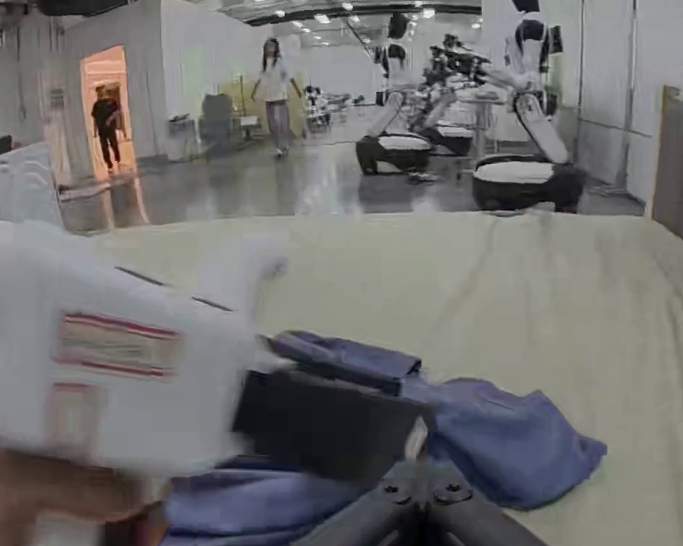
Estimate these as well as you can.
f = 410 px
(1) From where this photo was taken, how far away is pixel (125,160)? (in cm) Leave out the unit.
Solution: 681.2
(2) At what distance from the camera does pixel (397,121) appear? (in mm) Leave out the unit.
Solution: 4024
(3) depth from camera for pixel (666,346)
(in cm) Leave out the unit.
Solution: 40.8
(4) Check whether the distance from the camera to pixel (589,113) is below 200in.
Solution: yes
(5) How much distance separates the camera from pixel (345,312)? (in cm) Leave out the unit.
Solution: 59.9
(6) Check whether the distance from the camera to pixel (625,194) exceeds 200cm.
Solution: yes
